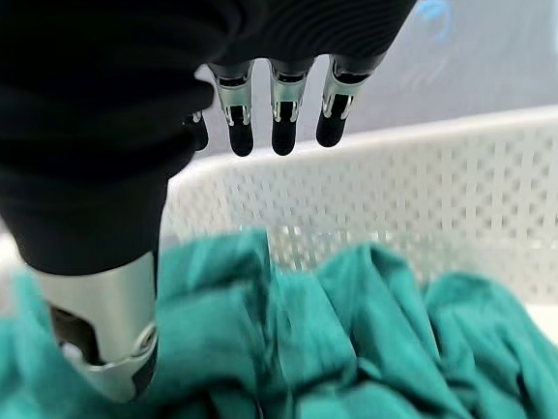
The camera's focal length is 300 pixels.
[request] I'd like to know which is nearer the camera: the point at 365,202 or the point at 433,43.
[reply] point at 365,202
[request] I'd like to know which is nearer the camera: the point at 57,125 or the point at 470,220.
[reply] point at 57,125
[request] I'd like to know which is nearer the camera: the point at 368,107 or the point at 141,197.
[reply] point at 141,197
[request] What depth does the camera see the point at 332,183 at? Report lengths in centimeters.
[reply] 28.3
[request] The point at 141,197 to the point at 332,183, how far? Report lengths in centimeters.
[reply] 23.8
